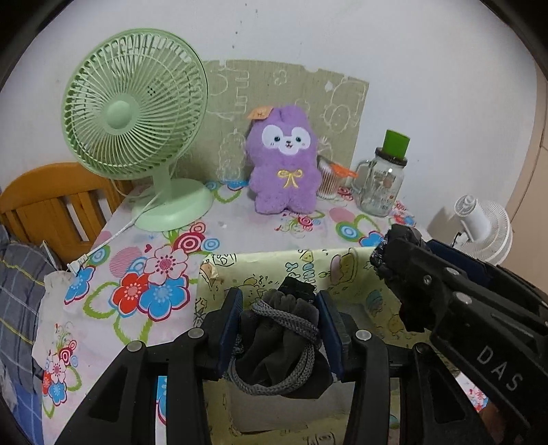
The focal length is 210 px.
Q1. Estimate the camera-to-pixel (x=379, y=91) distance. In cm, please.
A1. 35.9 cm

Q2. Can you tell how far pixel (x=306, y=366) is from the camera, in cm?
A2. 8.1 cm

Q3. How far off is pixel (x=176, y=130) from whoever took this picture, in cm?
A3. 21.7 cm

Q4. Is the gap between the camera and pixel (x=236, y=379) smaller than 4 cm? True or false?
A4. false

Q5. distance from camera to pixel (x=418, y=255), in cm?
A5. 9.2 cm

